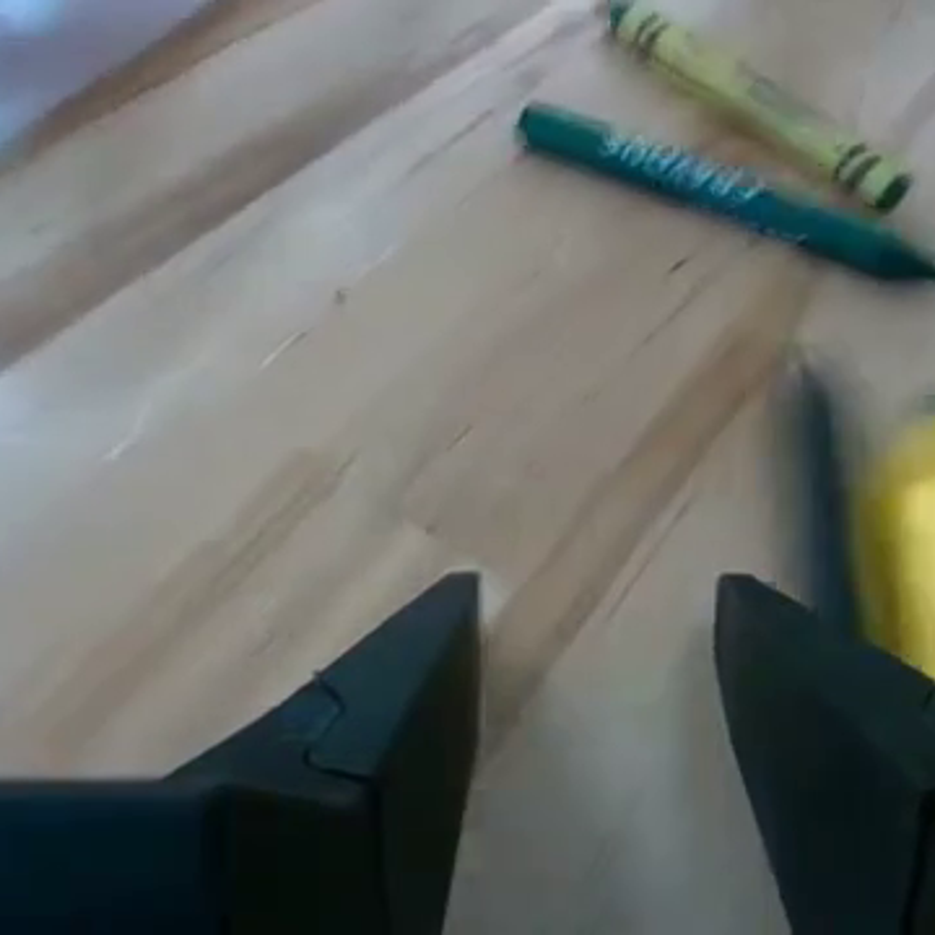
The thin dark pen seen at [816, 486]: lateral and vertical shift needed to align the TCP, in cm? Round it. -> The sideways and vertical offset from the gripper's axis to the thin dark pen seen at [816, 486] is 3 cm right and 1 cm up.
